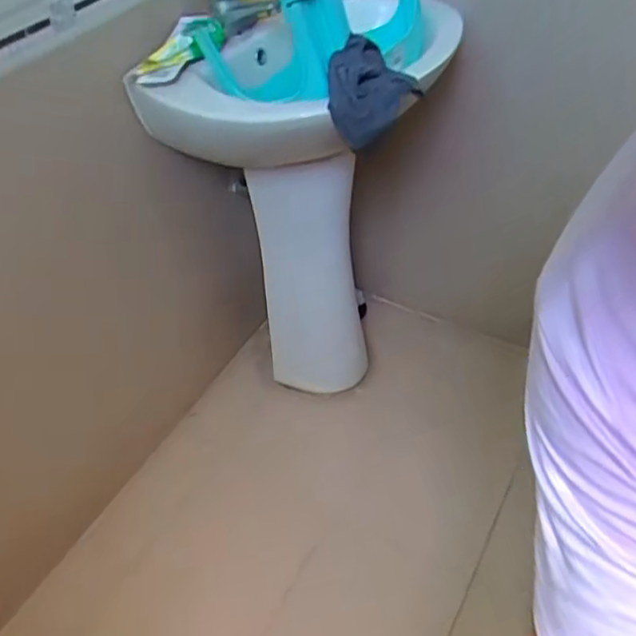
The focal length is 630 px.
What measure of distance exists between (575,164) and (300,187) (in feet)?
2.966

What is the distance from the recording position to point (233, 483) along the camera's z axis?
1484mm

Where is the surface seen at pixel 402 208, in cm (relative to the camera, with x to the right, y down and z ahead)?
(19.1, -24.7, 143.4)

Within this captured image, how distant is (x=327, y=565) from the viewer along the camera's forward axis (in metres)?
1.285

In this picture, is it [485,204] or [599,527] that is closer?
[599,527]

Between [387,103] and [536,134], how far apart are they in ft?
2.914

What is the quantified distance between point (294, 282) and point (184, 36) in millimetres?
681

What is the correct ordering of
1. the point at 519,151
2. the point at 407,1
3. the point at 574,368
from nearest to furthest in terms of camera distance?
the point at 574,368 → the point at 407,1 → the point at 519,151

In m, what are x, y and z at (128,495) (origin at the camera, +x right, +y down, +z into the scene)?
(-0.426, 0.399, 1.419)

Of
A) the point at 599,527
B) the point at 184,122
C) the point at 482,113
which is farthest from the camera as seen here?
the point at 482,113

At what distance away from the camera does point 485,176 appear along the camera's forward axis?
1.528m

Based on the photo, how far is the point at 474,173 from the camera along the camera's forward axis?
4.908 feet

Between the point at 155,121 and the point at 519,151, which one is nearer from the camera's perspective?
the point at 155,121

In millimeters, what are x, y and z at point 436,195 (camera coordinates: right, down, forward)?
(275, -284, 1464)

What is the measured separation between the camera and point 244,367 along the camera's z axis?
1.622 metres

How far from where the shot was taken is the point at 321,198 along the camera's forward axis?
126.2cm

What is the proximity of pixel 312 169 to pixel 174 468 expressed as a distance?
2.519ft

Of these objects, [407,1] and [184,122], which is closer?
[184,122]

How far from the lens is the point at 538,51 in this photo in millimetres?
1478

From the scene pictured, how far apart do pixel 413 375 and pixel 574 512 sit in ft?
4.551

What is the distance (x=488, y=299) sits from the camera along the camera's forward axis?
164.1 cm

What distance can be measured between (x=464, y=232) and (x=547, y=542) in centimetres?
142.8

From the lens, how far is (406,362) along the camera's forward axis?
1.616m
